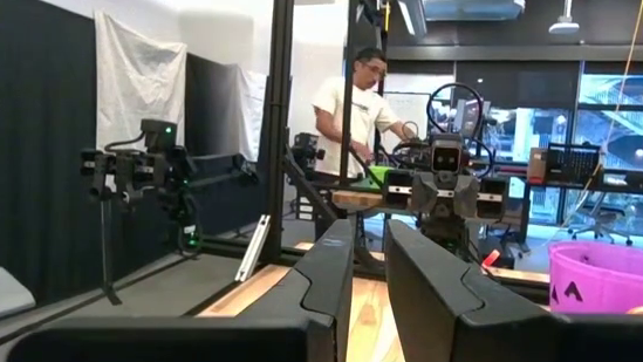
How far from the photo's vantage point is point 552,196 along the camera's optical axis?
3.47 m

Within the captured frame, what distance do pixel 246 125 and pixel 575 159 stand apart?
3.11 metres

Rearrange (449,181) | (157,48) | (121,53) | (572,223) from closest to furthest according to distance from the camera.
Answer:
(449,181)
(121,53)
(157,48)
(572,223)

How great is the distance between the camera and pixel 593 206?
10.985 ft

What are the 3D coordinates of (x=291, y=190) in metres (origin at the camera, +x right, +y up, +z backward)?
(-0.070, -0.021, -0.897)

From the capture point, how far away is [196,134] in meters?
3.51

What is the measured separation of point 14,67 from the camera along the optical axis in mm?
2022

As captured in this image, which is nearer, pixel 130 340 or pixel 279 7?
pixel 130 340

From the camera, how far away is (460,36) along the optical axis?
3401 mm

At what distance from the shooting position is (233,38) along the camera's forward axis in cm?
375.7

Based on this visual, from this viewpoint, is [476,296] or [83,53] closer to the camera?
[476,296]

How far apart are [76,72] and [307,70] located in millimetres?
1972

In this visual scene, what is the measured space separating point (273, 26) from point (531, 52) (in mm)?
3229

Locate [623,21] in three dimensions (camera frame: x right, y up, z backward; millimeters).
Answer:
(2493, 1314, -2967)

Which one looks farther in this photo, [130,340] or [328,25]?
[328,25]

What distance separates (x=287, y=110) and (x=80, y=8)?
8.123 feet

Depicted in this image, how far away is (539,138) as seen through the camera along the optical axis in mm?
3324

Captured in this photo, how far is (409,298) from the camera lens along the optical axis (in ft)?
0.27

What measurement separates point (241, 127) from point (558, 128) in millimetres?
3026

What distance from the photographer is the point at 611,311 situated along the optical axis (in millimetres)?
458

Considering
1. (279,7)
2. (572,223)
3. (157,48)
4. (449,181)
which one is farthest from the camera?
(572,223)

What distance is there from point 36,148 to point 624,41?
427.5 cm

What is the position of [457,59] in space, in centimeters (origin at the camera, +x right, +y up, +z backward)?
(126.5, 113.4, -346.0)
